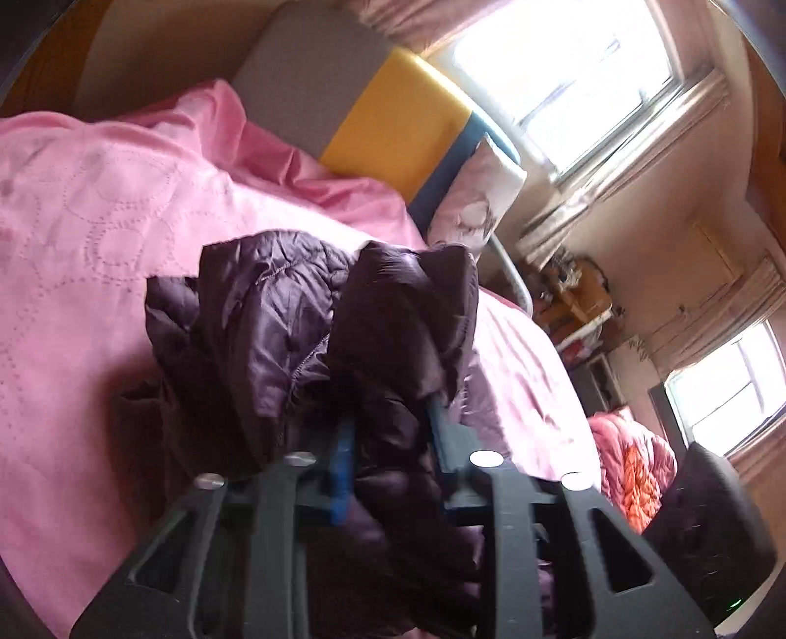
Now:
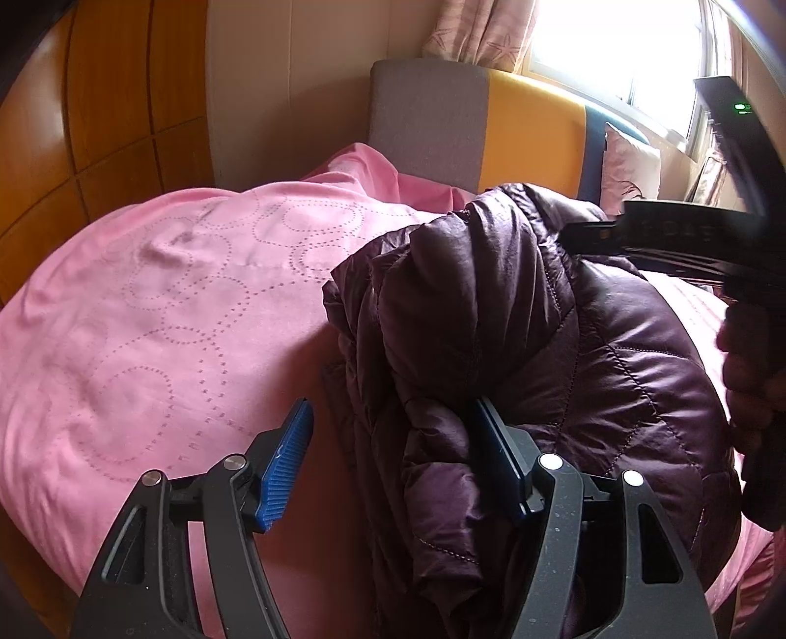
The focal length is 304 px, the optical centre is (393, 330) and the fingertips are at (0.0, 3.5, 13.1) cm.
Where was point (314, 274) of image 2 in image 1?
[104, 270]
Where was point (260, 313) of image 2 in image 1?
[48, 320]
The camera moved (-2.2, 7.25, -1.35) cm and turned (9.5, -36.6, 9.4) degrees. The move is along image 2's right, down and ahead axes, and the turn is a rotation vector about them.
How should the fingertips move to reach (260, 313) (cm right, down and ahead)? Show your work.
Same point in image 1: (48, 320)
Lens distortion: too large to triangulate
Depth by eye ≈ 25.4 cm
Right of the camera ≈ -12.0 cm
Down from the camera ≈ -1.5 cm
From the fingertips = (right, down, depth) - fingertips = (-12.0, -1.5, 25.4) - (0.0, 3.5, 13.1) = (-12.0, -5.0, 12.3) cm
Between the fingers? no
